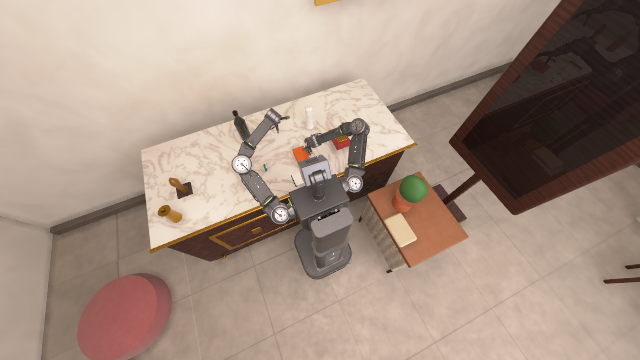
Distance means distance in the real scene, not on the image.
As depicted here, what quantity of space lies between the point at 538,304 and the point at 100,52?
378.8 cm

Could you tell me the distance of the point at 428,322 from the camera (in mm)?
1958

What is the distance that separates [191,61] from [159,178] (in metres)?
0.860

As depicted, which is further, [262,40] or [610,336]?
[610,336]

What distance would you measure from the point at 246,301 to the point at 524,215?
2.915m

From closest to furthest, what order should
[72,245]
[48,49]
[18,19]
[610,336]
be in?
1. [18,19]
2. [48,49]
3. [610,336]
4. [72,245]

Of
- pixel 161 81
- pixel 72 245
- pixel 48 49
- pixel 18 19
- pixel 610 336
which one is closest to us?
pixel 18 19

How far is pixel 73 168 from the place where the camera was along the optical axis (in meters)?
1.895

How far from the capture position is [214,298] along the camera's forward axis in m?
2.057

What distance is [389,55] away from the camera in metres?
2.328

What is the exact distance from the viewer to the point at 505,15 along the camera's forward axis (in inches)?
100.82

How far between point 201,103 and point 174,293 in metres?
1.715

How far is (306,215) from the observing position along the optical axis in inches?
42.98

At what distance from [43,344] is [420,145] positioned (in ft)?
13.420

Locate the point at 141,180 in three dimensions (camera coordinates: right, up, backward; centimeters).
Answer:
(-181.1, -0.5, -231.4)

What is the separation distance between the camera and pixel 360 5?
5.834 ft

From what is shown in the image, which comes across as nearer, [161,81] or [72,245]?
[161,81]

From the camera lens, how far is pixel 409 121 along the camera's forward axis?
2.998 m

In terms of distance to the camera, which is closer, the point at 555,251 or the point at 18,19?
the point at 18,19

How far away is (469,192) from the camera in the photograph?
251.9 cm

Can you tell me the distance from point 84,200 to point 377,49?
10.495ft

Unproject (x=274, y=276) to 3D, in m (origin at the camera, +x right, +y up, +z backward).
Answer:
(-0.427, -0.905, -2.138)

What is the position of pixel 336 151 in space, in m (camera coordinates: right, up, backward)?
(0.125, 0.217, -1.734)
